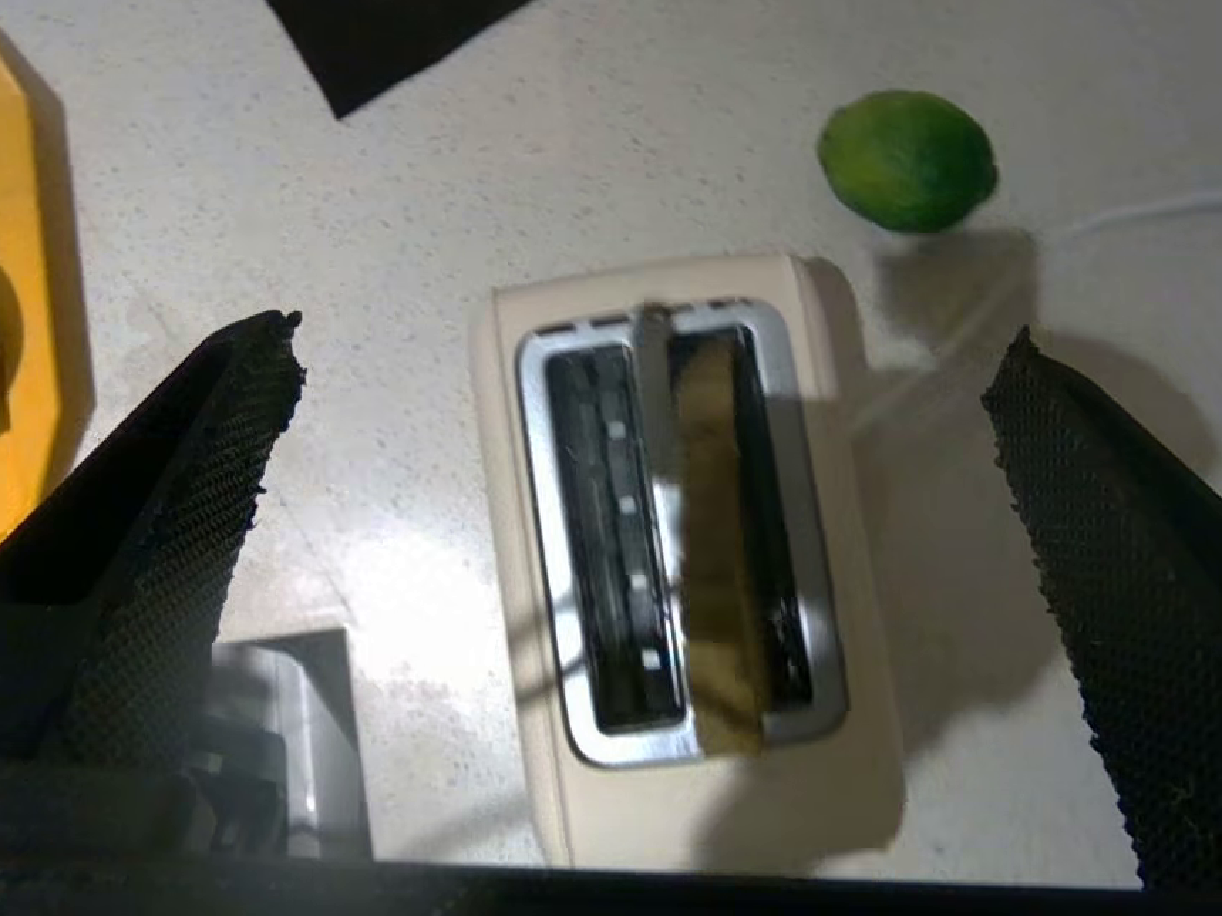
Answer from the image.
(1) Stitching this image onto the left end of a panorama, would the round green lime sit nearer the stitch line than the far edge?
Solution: yes
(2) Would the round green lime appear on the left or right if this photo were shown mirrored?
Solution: left
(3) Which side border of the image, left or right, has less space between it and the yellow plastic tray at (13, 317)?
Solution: left
